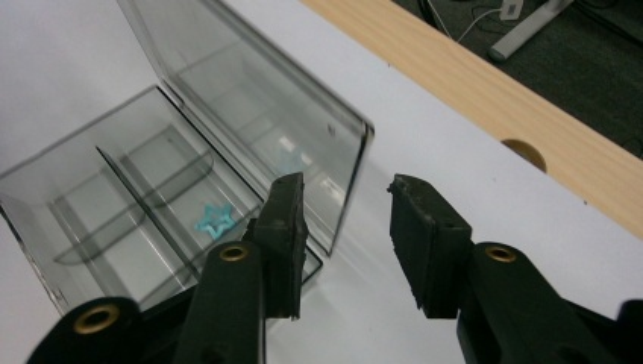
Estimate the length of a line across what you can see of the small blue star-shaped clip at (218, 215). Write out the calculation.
True size ≈ 2.5 cm
Endpoints: (209, 232), (226, 203)
Size in pixels = √((226 − 209)² + (232 − 203)²) = 34 px
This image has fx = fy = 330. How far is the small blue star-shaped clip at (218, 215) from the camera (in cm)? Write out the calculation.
Distance = focal length × true size ÷ size in pixels = 330 × 2.5 ÷ 34 = 24.3 cm
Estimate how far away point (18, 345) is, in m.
0.21
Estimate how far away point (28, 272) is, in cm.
22.7
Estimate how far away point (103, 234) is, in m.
0.22
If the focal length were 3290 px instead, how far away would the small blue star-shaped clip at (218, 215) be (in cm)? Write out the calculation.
Distance = focal length × true size ÷ size in pixels = 3290 × 2.5 ÷ 34 = 241.9 cm
